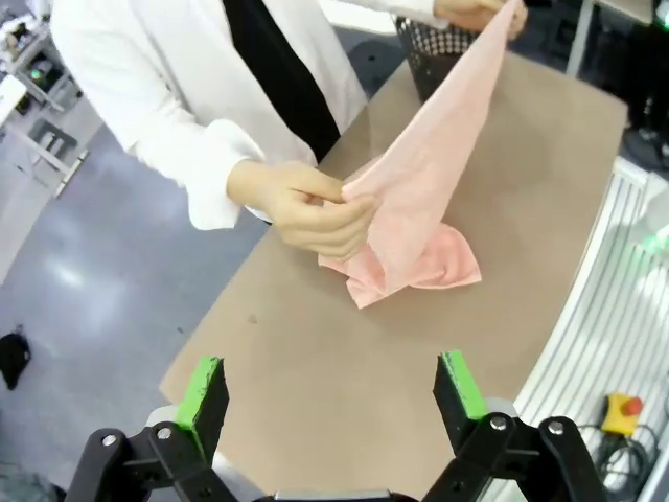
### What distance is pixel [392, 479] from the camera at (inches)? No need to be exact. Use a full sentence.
The camera sees pixel [392, 479] at a depth of 23 in.

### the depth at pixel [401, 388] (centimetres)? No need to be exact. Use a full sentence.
Relative to the camera, pixel [401, 388] sits at a depth of 63 cm.

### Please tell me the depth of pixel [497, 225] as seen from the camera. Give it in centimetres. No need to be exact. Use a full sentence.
From where the picture was taken, pixel [497, 225] is about 69 cm away.

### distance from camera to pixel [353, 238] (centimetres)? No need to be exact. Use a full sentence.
The camera sees pixel [353, 238] at a depth of 37 cm.

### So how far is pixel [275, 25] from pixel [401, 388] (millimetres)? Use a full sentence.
Taking depth into account, pixel [275, 25] and pixel [401, 388] are 672 mm apart.

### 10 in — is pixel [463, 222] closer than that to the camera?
Nope.

